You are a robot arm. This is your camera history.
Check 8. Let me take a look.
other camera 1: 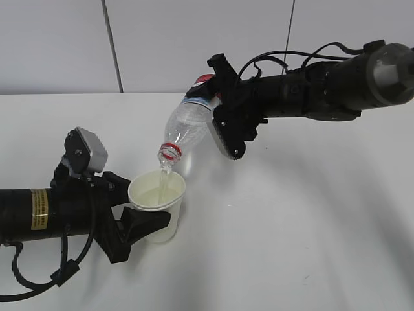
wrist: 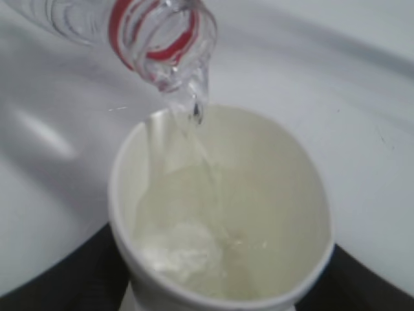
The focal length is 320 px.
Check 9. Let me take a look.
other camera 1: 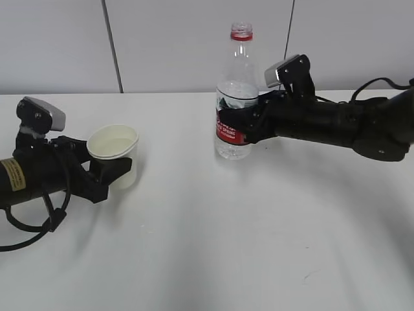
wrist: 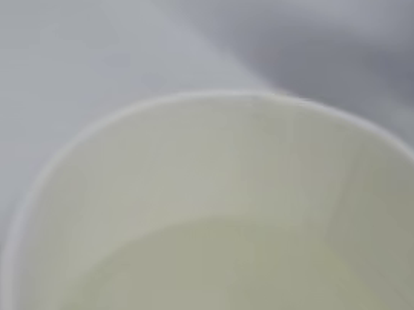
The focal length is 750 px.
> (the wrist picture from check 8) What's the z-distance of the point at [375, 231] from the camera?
21.0 cm
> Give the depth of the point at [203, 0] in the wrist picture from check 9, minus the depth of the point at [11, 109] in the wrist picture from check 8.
15.5 cm
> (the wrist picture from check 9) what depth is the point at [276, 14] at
36.7 cm
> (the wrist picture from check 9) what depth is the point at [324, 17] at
37.0 cm
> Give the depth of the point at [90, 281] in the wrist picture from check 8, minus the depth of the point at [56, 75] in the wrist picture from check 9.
-22.7 cm
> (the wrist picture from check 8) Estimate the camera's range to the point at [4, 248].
15.5 cm
